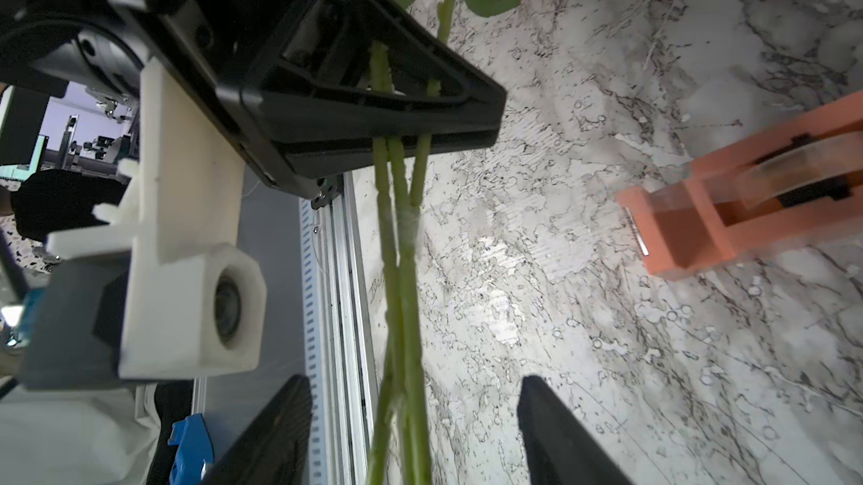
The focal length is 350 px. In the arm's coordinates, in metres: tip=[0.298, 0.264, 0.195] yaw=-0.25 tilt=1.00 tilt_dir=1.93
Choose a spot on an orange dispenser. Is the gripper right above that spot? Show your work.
Orange dispenser: pixel (829, 175)
Going straight down, the gripper lands at: (433, 396)
Gap right in the picture ≈ 0.107 m
Gap up in the picture ≈ 0.074 m
Picture right, in the arm's axes = (cos(yaw), sin(yaw)) = (cos(-0.25), sin(-0.25)) = (0.969, -0.247)
Picture up, in the arm's axes = (-sin(yaw), cos(yaw)) = (0.247, 0.969)
Move = gap right * picture right + gap up * picture up = 0.107 * (0.969, -0.247) + 0.074 * (0.247, 0.969) = (0.122, 0.045) m
Target = tip + move = (0.298, 0.264) + (0.122, 0.045) = (0.420, 0.309) m
Distance to move = sqrt(0.122^2 + 0.045^2) = 0.130 m
Lined up (within 0.02 m)? 0.130 >= 0.02, so no
